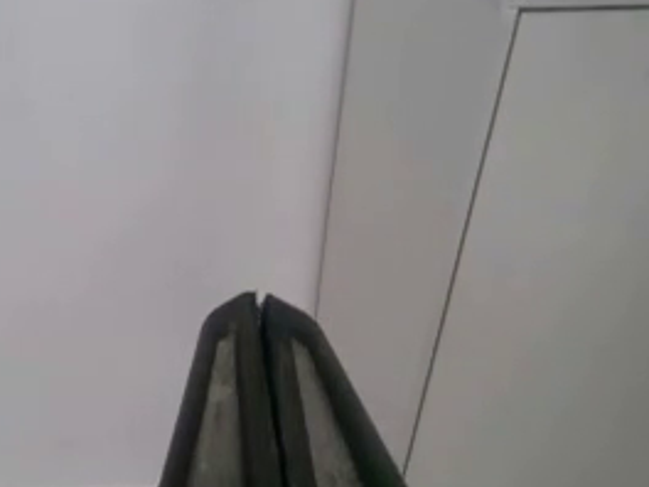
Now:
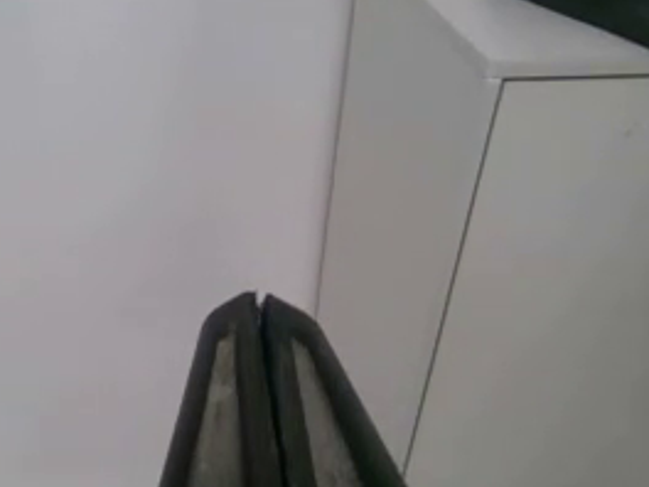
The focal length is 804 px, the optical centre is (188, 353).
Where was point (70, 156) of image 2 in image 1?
[65, 119]
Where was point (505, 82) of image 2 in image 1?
[521, 13]
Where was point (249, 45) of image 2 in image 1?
[250, 2]
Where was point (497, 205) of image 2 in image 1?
[513, 148]
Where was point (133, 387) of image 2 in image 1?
[132, 364]
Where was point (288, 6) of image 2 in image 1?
out of view
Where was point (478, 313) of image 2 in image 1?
[491, 268]
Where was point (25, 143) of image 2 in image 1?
[19, 106]
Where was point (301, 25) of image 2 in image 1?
out of view
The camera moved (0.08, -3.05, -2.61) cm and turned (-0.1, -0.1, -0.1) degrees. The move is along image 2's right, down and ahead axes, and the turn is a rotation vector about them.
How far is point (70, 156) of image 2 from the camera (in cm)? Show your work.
In image 1: (65, 119)
Lens distortion: small
Corrected for the turn = (65, 119) rotated by (0.1, 0.1, 0.1) degrees = (67, 117)
Shift in y = 117 − 156 = -39 px
Pixels from centre = 117 − 353 = -236 px
Depth = (focal length × move down − pixels from centre × move ahead) ÷ shift = (804 × (-3.05) − (-236) × (-2.61)) ÷ (-39) = (-2452.2 − 615.96) ÷ (-39) = -3068.16 ÷ (-39) = 78.7 cm
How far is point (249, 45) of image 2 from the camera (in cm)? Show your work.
In image 1: (250, 2)
Lens distortion: small
Corrected for the turn = (250, 2) rotated by (0.1, 0.1, 0.1) degrees = (252, 0)
Shift in y = 0 − 45 = -45 px
Pixels from centre = 0 − 353 = -353 px
Depth = (focal length × move down − pixels from centre × move ahead) ÷ shift = (804 × (-3.05) − (-353) × (-2.61)) ÷ (-45) = (-2452.2 − 921.33) ÷ (-45) = -3373.53 ÷ (-45) = 75.0 cm
